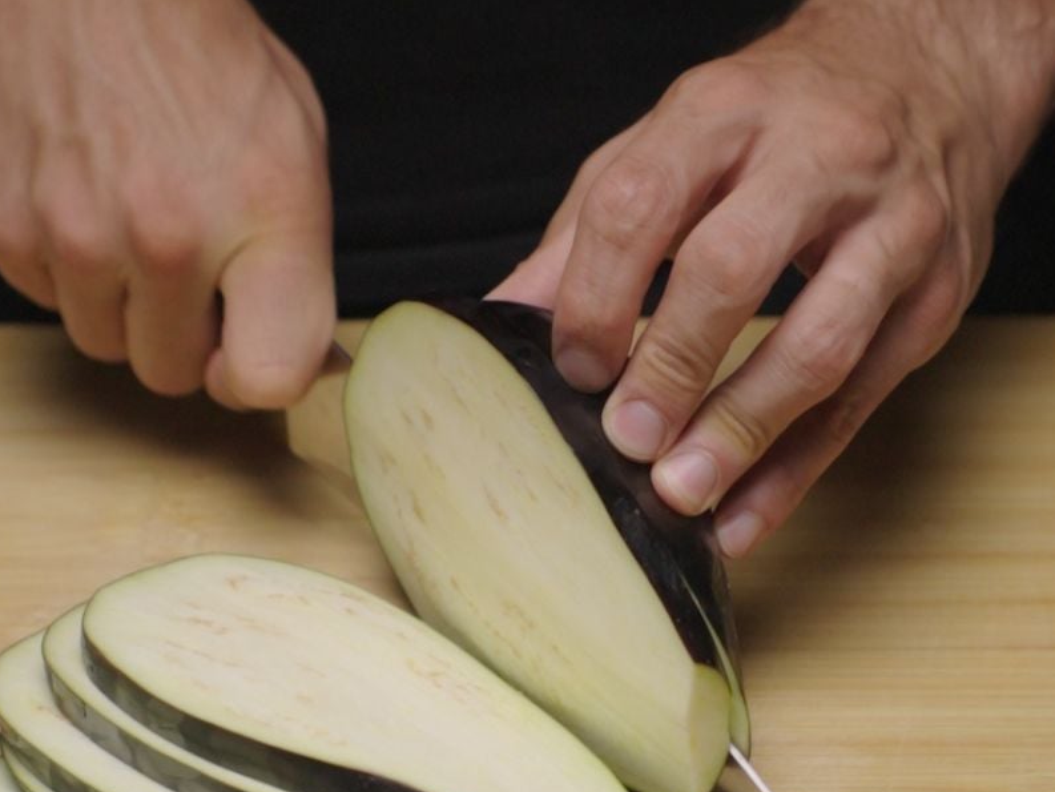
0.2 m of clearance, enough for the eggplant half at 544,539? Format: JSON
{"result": true}
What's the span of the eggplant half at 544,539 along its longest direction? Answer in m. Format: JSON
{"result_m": 0.151}
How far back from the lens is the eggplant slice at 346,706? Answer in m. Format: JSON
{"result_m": 0.727}
